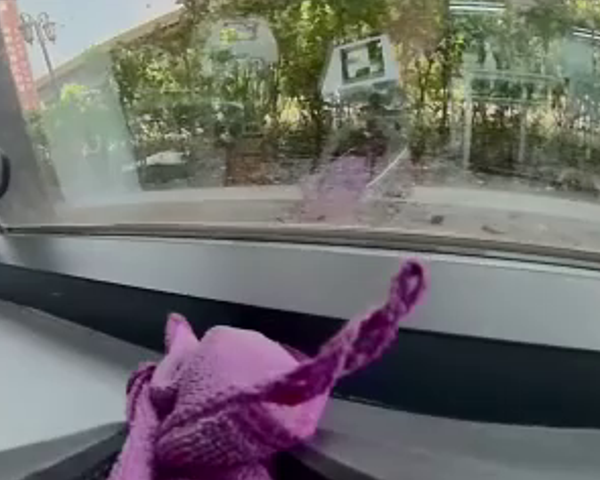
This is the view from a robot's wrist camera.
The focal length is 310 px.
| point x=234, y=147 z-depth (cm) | 21.2 |
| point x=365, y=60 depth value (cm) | 17.3 |
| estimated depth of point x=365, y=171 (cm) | 19.8 |
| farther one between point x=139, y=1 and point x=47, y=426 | point x=139, y=1 |
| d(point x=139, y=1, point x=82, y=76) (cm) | 9.1 |
